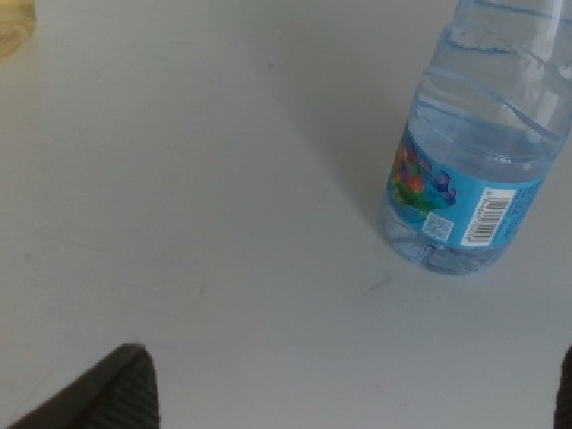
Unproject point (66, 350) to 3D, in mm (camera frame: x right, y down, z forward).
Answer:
(-79, 49, 246)

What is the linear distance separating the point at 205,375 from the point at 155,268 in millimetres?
55

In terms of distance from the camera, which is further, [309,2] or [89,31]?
[309,2]

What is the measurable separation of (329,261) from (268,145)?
8.5cm

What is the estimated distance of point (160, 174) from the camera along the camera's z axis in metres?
0.323

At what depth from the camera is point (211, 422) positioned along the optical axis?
23.4 cm

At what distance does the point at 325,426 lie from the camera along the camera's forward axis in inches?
9.41

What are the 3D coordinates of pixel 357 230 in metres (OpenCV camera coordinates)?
(0.035, 0.008, 0.317)

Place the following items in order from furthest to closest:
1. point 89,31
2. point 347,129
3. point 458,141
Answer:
point 89,31 → point 347,129 → point 458,141

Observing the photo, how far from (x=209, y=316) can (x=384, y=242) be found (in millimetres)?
95

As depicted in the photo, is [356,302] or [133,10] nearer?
[356,302]

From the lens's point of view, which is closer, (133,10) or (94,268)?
(94,268)

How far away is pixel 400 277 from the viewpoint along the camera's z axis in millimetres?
299

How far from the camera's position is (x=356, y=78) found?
1.376 ft

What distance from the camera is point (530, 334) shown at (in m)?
0.287

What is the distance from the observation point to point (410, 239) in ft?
0.971

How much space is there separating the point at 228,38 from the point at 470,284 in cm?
22.8

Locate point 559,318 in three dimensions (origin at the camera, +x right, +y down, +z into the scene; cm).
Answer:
(12.5, 4.7, 29.6)

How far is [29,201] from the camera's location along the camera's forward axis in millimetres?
297

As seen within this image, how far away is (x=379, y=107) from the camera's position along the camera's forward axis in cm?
40.0

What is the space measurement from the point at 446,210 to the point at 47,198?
0.174m

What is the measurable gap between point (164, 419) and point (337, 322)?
8.0cm

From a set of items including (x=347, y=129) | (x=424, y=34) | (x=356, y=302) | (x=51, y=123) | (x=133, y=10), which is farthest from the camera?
(x=424, y=34)
